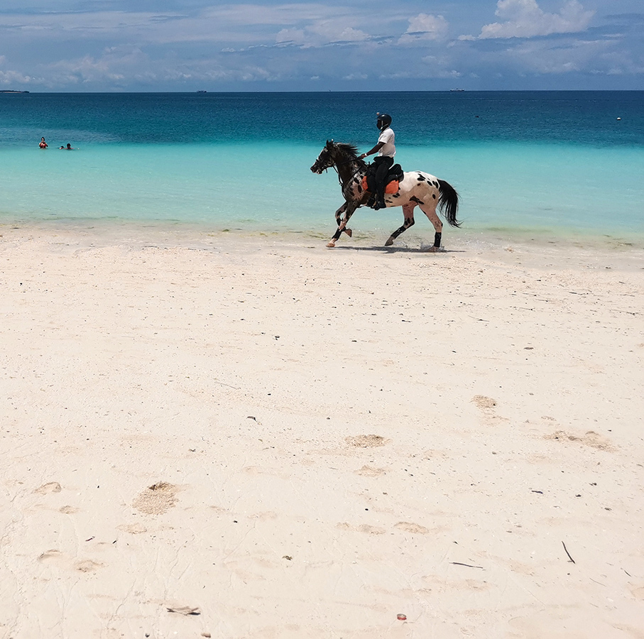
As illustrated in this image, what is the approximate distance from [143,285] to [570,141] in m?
39.4

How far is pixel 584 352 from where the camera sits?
6.46m

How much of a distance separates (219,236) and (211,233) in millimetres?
308

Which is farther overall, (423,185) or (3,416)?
(423,185)

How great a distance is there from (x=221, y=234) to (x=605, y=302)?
7152 millimetres

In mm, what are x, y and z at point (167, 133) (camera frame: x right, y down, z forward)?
(-10744, -12948, 47062)

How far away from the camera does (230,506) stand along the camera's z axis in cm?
393

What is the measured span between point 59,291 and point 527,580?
6267 millimetres

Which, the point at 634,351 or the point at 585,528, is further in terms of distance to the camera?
the point at 634,351

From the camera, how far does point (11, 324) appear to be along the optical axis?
21.8ft

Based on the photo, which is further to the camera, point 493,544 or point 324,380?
point 324,380

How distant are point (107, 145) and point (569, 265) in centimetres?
3100

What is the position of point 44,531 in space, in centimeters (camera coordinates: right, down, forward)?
(-148, 113, 361)

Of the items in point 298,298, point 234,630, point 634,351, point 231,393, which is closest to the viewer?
point 234,630

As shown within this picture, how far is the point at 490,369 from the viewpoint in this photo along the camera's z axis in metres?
6.00

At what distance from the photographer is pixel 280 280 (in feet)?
29.2

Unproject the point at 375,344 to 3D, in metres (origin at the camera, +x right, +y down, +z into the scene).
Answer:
(0.51, 0.24, 6.52)

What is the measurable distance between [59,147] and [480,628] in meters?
33.3

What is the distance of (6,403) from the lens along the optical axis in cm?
501

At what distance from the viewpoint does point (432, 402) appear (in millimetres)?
5332

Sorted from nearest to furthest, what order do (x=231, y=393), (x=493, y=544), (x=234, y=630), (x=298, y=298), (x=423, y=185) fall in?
1. (x=234, y=630)
2. (x=493, y=544)
3. (x=231, y=393)
4. (x=298, y=298)
5. (x=423, y=185)

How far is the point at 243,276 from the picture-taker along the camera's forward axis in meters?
9.06

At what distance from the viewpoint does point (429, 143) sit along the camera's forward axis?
40.0 metres
